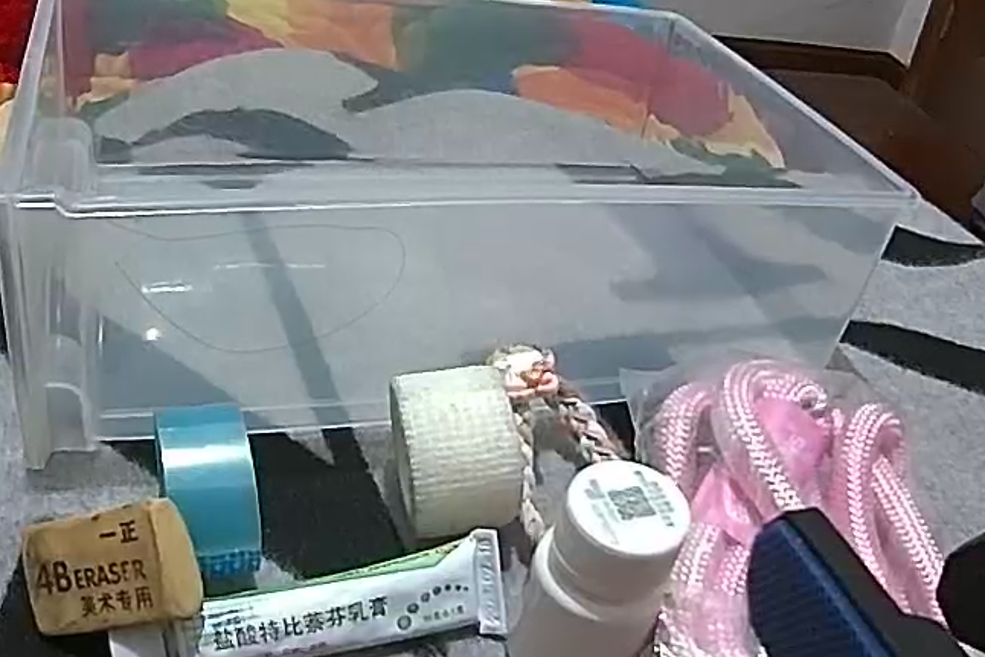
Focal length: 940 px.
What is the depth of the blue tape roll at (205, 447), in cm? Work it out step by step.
Real span ~ 3.7 cm
Opposite edges: (198, 406), (223, 579)
Span in the image = sqrt((223 - 198)**2 + (579 - 406)**2) = 175 px
Depth = focal length * real span / span in the image = 940 * 3.7 / 175 = 19.9 cm
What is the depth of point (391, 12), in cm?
34.0
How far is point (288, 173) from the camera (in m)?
0.363
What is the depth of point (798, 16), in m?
2.195
